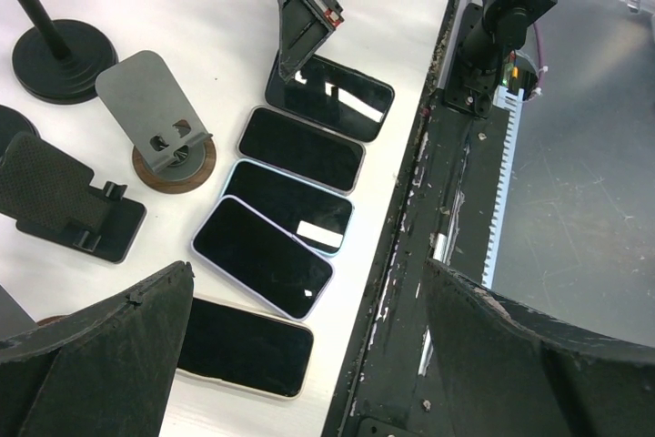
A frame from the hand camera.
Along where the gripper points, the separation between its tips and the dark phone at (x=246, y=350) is 0.07 meters.
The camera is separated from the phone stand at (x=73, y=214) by 0.35 meters.
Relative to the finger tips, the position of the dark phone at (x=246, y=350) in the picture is lower.
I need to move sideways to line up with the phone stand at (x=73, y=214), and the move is 0.21 meters left.
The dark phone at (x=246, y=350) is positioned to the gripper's left.
